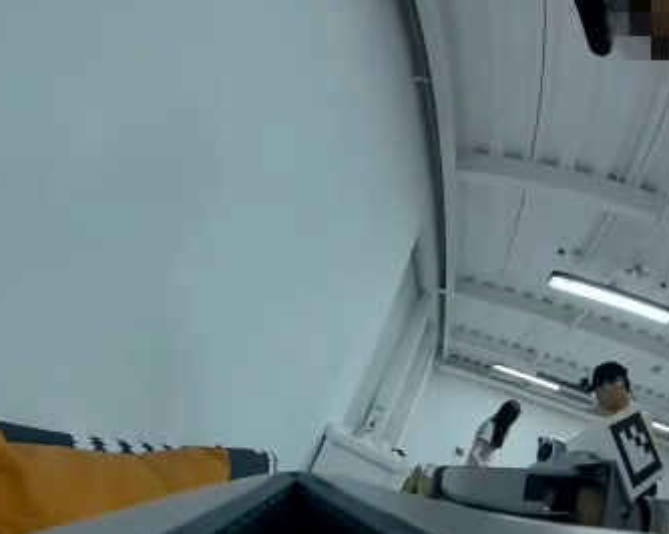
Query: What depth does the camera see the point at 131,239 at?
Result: Looks like 50 centimeters.
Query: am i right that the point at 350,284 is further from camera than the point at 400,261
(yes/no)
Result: No.
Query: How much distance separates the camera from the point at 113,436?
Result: Close to 47 centimeters.
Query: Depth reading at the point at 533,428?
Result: Maybe 455 centimeters.
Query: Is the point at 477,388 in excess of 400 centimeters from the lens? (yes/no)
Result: Yes.
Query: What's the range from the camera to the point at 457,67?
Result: The point at 457,67 sits about 162 centimeters away.
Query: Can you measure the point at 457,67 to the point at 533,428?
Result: About 571 centimeters apart.
